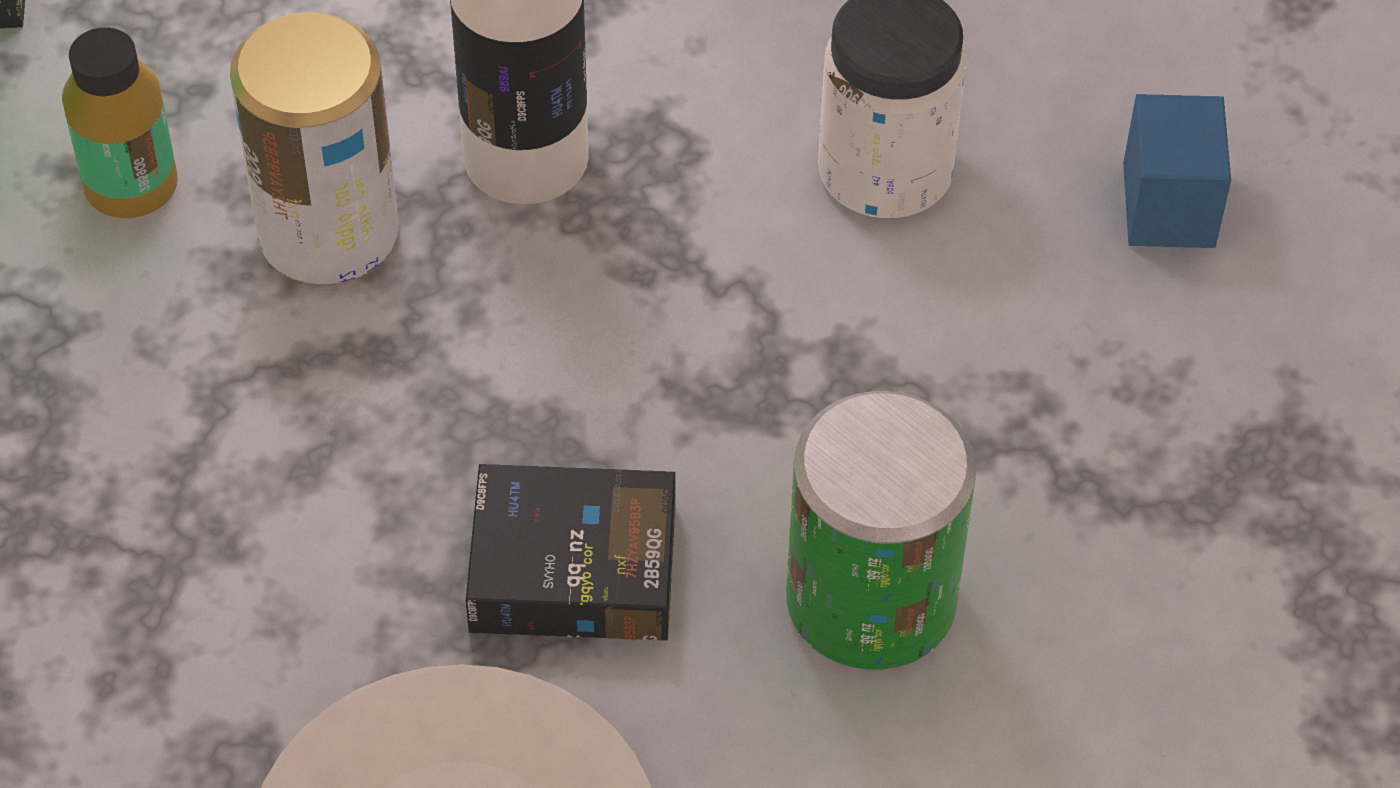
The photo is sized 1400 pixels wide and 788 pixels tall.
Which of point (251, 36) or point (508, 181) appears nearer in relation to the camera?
point (251, 36)

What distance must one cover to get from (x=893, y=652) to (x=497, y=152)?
0.312 meters

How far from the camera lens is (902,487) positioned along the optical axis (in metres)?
1.267

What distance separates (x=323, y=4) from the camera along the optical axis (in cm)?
156.1

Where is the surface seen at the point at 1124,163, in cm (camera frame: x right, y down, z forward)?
(20.2, -11.0, 150.0)

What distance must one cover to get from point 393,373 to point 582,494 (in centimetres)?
12.5

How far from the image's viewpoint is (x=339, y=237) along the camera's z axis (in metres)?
1.429

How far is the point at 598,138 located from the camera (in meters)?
1.513

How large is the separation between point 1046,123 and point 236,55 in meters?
0.397

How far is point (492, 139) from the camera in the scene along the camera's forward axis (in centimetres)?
145.5

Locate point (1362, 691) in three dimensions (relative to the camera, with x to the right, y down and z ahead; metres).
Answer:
(0.282, 0.127, 1.341)

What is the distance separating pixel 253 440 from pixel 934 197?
33.8 cm

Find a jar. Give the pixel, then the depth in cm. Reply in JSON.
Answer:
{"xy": [891, 105], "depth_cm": 141.7}

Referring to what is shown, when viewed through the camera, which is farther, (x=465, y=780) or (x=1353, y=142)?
(x=1353, y=142)

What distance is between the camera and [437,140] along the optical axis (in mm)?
1511

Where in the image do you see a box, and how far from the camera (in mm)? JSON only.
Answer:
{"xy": [571, 552], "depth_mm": 1344}

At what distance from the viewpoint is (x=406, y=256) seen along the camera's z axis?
57.90 inches

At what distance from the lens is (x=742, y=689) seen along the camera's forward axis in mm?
1339
